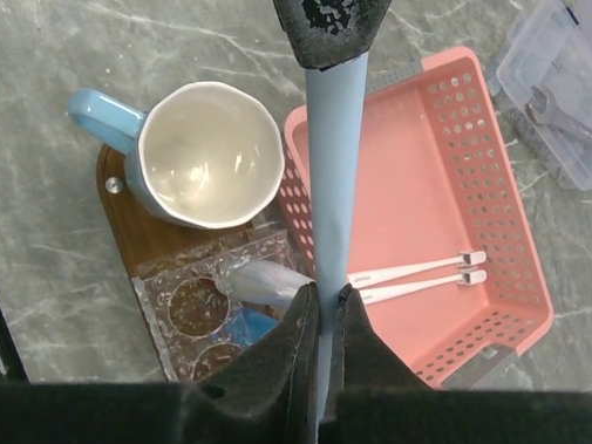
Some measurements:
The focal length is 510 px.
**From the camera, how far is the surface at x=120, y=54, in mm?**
404

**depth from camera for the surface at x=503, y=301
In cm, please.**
54.6

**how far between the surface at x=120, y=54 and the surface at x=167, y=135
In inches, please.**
4.3

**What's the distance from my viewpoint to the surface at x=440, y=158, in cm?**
53.4

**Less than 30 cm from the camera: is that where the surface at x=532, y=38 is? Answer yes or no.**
no

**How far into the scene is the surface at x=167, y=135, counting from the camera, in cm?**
33.9

